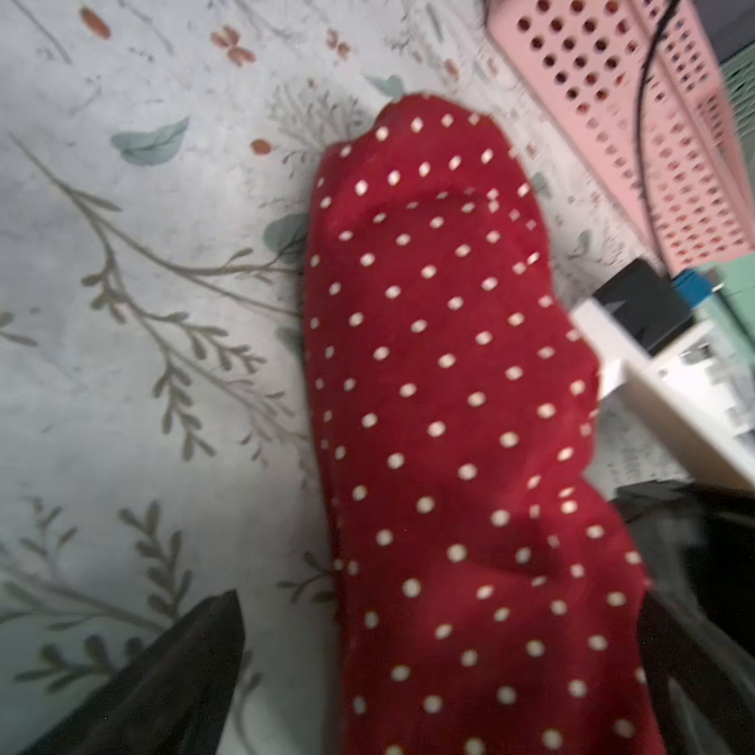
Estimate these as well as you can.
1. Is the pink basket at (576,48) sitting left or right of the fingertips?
right
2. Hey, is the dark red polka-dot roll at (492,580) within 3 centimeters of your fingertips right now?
yes
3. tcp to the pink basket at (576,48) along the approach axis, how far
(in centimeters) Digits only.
28.4
